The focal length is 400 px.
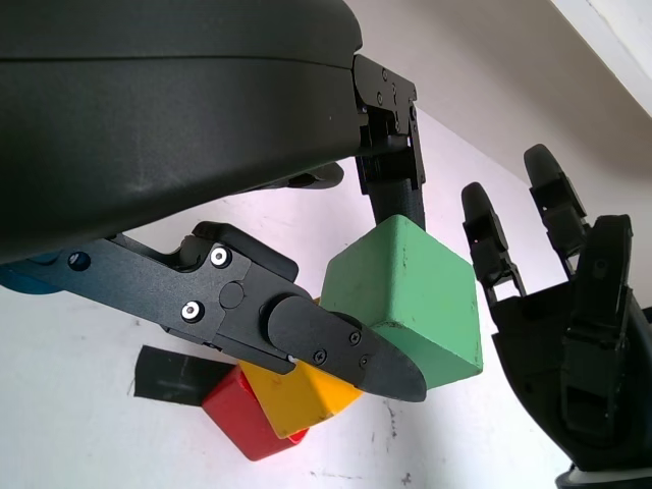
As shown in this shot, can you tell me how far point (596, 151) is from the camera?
27.51 inches

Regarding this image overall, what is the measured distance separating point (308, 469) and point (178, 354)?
0.337 feet

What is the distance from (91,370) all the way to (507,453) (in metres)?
0.345

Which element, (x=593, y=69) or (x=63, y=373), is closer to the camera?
(x=63, y=373)

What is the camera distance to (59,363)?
0.639 ft

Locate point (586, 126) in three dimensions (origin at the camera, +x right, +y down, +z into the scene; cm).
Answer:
(43.0, -18.8, 65.2)

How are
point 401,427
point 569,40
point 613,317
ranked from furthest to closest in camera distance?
1. point 569,40
2. point 401,427
3. point 613,317

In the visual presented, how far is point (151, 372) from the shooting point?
21.4cm

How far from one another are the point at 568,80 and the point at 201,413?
25.29 inches

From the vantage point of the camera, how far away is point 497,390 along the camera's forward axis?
39.2 cm

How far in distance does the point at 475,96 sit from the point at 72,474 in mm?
622

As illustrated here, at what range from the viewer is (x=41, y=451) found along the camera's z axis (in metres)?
0.172

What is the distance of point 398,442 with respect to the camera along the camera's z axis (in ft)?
0.939

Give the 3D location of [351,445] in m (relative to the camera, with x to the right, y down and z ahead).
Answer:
(0.018, 0.135, 0.262)

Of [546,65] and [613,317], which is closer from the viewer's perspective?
[613,317]

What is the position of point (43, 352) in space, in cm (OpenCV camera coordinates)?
(-13.7, 5.5, 19.3)

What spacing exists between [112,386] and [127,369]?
0.036 feet

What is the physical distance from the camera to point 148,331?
0.225 meters

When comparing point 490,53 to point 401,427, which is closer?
point 401,427

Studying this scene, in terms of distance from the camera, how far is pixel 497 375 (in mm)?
406

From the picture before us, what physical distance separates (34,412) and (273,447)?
11.2 cm

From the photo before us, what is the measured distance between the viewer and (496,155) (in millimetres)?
696

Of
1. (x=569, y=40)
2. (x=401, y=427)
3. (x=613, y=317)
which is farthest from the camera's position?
(x=569, y=40)
